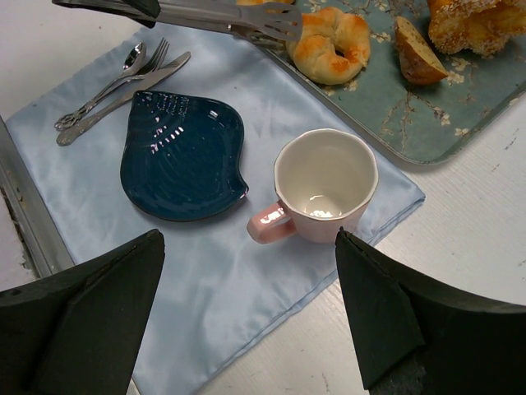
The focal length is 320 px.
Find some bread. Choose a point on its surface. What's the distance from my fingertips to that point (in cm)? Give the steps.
Where the fingertips would meet: pixel (249, 238), depth: about 14.9 cm
Bread: pixel (331, 30), depth: about 40.6 cm
Ahead = object depth - fingertip depth = 40.6 - 14.9 = 25.7 cm
Right of the fingertips: about 9.3 cm
Down from the fingertips: about -23.5 cm
Total distance = sqrt(ahead^2 + right^2 + down^2) = sqrt(25.7^2 + 9.3^2 + (-23.5)^2) = 36.0 cm
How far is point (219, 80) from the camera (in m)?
0.45
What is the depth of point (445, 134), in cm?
37.2
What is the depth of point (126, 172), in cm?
38.3
